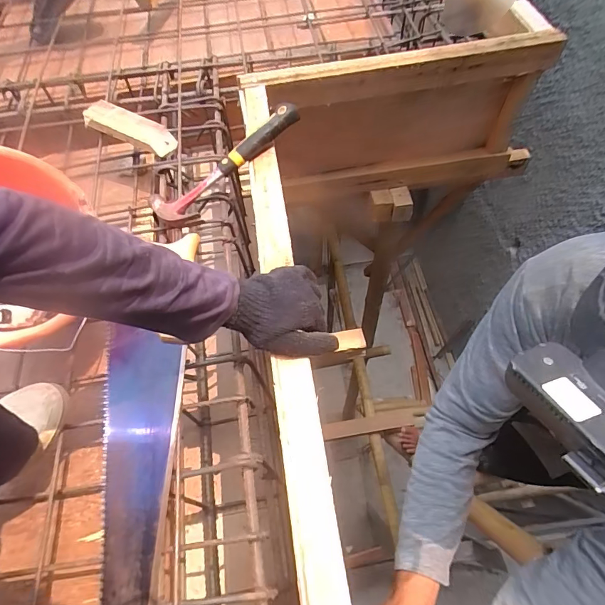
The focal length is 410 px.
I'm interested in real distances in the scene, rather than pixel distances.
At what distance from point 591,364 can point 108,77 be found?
1.09m

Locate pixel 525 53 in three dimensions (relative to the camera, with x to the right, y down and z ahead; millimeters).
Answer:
(481, -536, 881)

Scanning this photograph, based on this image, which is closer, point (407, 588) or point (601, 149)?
point (407, 588)

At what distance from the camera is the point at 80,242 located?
314 millimetres

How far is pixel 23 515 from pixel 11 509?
0.079ft

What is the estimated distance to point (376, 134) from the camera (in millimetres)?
969

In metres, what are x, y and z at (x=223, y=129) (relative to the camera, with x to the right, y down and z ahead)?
(-0.158, -0.346, 0.815)

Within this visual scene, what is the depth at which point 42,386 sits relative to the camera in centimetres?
49.9

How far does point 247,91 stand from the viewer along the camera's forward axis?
795 millimetres

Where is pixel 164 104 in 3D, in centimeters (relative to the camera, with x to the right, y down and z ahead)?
(-28.5, -40.9, 84.5)

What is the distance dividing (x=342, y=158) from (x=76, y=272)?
2.749 feet

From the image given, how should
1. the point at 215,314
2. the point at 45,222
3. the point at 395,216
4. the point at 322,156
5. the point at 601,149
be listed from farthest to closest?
the point at 601,149 → the point at 395,216 → the point at 322,156 → the point at 215,314 → the point at 45,222

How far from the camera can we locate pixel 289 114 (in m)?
0.66

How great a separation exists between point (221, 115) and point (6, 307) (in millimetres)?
536

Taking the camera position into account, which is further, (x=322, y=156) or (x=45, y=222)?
(x=322, y=156)

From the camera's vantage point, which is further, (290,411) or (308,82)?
(308,82)

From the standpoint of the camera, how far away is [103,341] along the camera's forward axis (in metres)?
0.66

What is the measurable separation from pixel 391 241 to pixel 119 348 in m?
1.28

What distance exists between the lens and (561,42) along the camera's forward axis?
0.88 metres

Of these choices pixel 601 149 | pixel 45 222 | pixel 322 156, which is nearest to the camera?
pixel 45 222

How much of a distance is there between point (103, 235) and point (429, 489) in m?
0.46

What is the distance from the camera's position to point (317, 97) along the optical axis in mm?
829

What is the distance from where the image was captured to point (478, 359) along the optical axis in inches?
20.77
